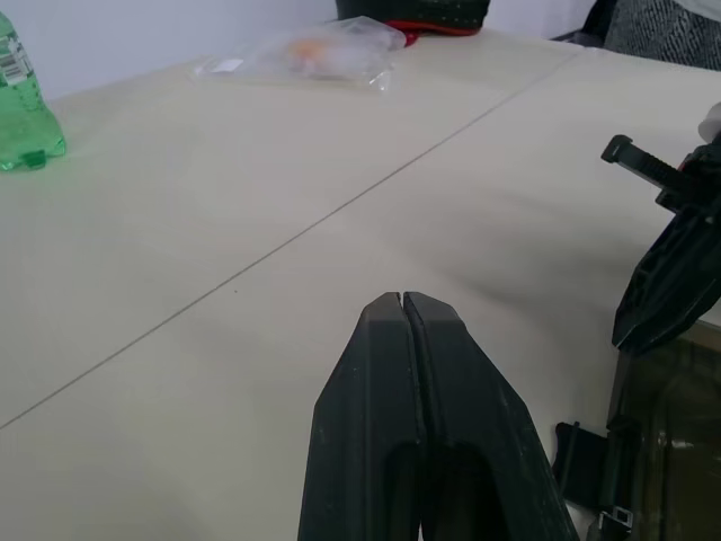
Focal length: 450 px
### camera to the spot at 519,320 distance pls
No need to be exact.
~24 cm

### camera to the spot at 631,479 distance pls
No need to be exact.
~18 cm

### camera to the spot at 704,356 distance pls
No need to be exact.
~22 cm

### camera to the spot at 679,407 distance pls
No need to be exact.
~20 cm

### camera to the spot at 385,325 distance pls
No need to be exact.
~8 cm

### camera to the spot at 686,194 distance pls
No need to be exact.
~18 cm

